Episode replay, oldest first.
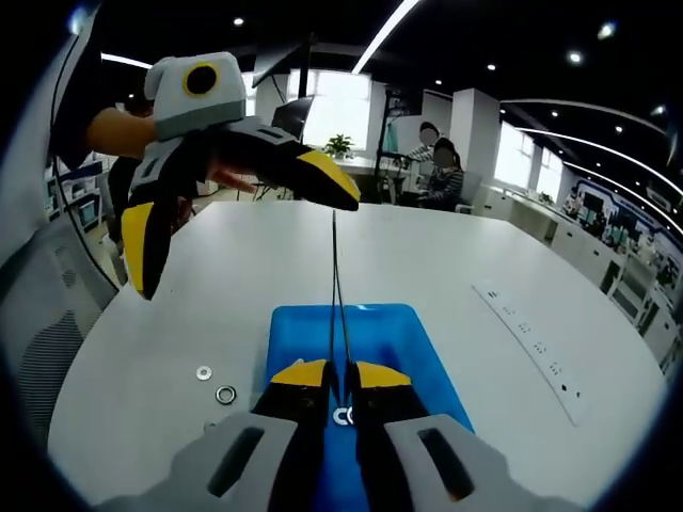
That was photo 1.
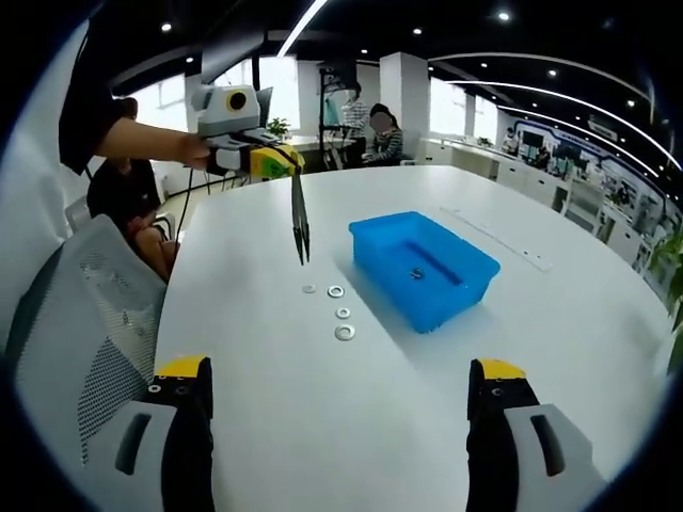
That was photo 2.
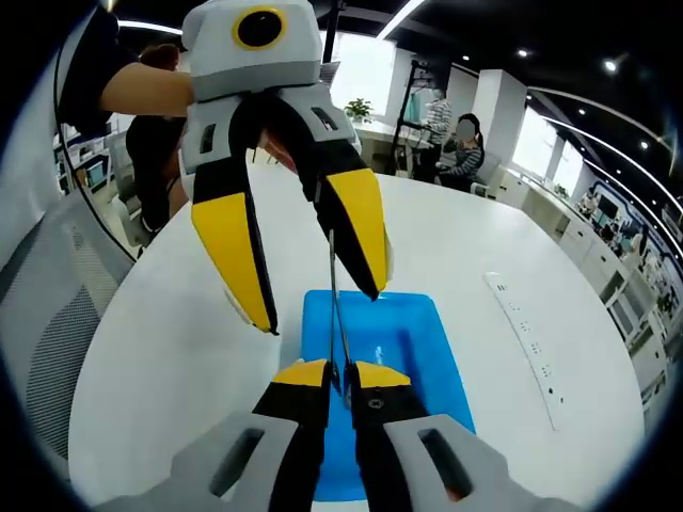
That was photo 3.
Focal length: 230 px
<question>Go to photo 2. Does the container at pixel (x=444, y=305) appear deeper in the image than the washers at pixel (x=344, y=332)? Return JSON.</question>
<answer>{"value": false}</answer>
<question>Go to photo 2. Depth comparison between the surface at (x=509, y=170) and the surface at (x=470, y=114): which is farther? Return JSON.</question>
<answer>{"value": "surface at (x=470, y=114)"}</answer>
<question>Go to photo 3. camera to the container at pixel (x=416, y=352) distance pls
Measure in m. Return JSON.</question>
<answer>{"value_m": 0.204}</answer>
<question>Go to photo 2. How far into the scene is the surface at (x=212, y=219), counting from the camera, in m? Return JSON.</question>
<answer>{"value_m": 0.461}</answer>
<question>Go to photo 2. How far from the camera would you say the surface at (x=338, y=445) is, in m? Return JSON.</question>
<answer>{"value_m": 0.122}</answer>
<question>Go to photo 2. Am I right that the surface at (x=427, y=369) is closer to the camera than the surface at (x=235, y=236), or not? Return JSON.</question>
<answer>{"value": true}</answer>
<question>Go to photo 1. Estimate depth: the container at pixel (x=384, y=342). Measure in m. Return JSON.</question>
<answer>{"value_m": 0.205}</answer>
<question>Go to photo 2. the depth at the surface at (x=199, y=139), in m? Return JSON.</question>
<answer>{"value_m": 0.214}</answer>
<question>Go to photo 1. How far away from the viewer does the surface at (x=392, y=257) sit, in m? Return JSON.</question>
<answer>{"value_m": 0.390}</answer>
